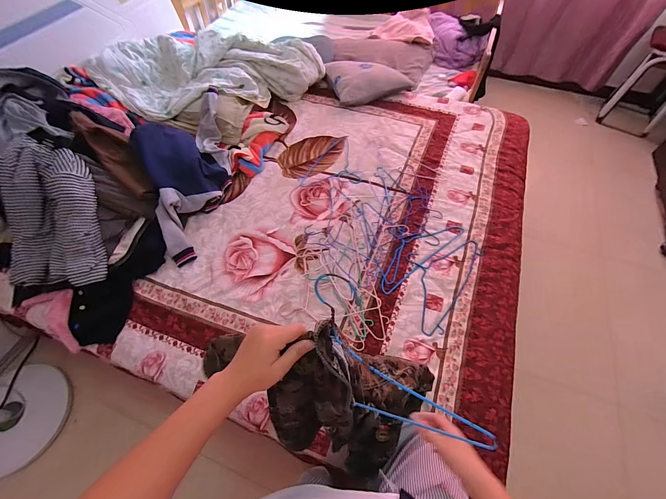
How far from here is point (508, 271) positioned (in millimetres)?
1113

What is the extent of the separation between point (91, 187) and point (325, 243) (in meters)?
0.828

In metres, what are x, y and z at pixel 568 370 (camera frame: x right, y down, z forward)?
(1.125, 0.577, 1.442)

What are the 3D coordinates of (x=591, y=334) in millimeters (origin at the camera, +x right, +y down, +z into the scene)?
(1283, 422, 1500)

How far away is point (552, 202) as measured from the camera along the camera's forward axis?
1996 millimetres

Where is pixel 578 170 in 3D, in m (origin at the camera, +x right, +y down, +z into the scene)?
(1.635, -0.528, 2.014)

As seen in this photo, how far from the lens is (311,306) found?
1.033m

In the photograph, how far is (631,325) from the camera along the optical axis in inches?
61.33

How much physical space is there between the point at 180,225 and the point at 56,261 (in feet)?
1.298

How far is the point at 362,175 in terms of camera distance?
4.470 ft

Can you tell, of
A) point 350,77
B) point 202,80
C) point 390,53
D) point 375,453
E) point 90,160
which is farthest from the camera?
point 390,53

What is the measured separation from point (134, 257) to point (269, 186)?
57.8cm

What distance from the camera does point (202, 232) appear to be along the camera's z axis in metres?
1.196

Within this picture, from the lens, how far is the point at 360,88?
163.1 cm

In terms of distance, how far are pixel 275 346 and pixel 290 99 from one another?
1583mm

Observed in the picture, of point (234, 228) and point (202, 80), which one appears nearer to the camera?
point (234, 228)

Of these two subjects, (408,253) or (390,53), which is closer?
(408,253)

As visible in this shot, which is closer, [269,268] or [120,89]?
[269,268]

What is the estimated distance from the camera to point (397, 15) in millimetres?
2210

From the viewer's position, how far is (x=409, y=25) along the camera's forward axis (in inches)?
84.99

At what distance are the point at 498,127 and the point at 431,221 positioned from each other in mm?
772

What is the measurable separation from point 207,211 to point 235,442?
932 millimetres

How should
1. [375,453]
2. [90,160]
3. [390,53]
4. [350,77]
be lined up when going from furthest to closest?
[390,53] > [350,77] > [90,160] > [375,453]
